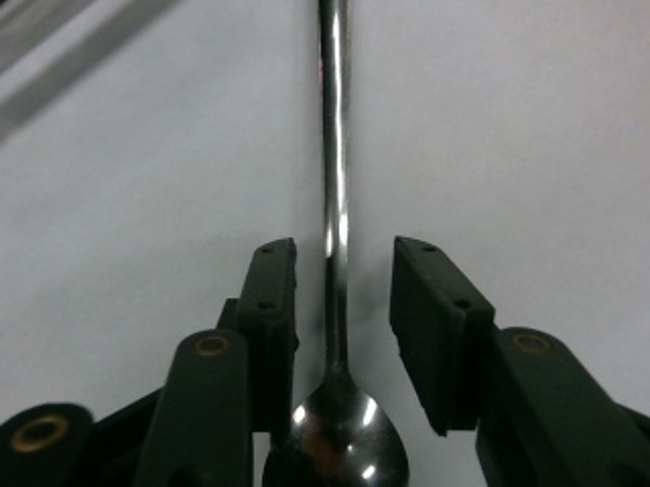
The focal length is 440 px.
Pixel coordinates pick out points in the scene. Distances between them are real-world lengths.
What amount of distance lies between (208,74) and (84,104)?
0.107 feet

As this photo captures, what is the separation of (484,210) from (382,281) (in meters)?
0.03

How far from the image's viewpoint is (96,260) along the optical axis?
0.11 metres

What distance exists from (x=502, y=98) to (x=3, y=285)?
14.1cm

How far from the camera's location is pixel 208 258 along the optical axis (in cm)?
11.4

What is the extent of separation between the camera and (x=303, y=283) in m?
0.11

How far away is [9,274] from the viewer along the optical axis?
10.9cm

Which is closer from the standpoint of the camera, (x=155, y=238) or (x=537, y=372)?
(x=537, y=372)

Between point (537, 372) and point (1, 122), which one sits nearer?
point (537, 372)

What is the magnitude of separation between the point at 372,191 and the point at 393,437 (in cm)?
6.0

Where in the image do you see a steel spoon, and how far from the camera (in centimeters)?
[334,252], 10.5 centimeters

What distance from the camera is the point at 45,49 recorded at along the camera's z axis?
10.9cm

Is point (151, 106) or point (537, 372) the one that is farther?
point (151, 106)

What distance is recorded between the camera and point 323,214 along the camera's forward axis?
0.12m

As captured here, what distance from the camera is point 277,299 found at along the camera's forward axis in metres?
0.07

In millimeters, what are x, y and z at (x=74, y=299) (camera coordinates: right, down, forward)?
(-65, 14, 111)

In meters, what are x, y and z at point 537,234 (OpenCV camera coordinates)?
(0.058, -0.003, 0.123)

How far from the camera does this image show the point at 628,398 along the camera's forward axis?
127 mm
